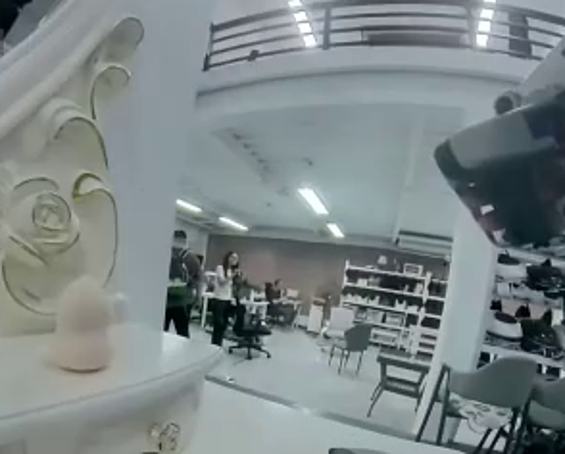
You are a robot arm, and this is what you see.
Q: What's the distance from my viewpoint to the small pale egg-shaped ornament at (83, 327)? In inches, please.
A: about 5.4 in
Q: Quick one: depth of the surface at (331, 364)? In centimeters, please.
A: about 394.6 cm
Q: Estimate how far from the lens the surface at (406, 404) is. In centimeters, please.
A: about 280.6 cm
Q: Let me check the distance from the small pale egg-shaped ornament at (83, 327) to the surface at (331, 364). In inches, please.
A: about 171.8 in
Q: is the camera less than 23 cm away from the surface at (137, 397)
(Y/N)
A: Y
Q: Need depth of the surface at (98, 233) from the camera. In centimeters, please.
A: about 24.7 cm
